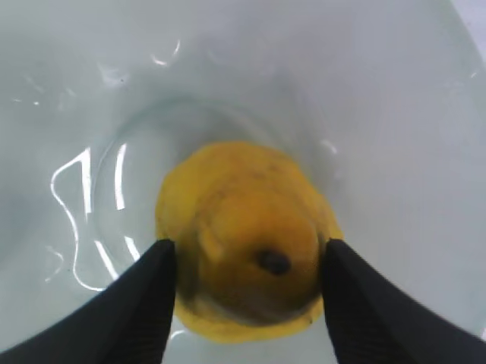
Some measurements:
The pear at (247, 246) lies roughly 2.1 centimetres from the fingertips.
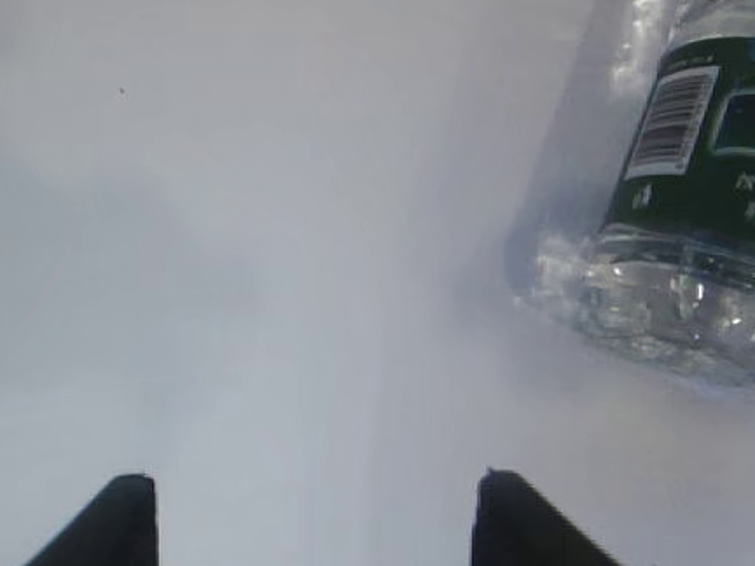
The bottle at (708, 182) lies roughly 15.9 centimetres from the fingertips.
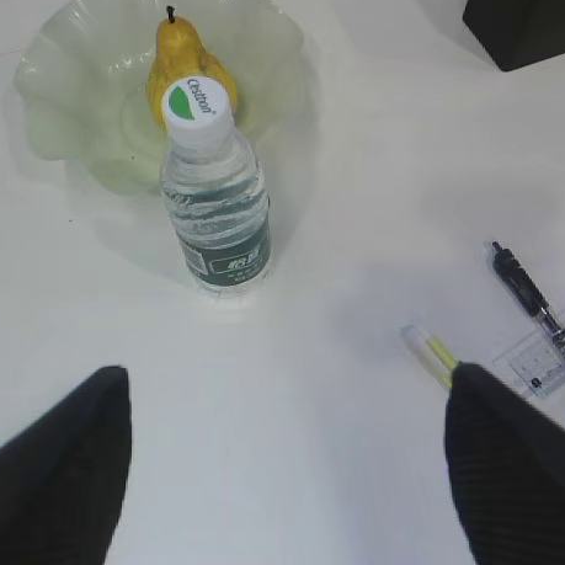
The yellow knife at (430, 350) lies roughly 29.6 centimetres from the fingertips.
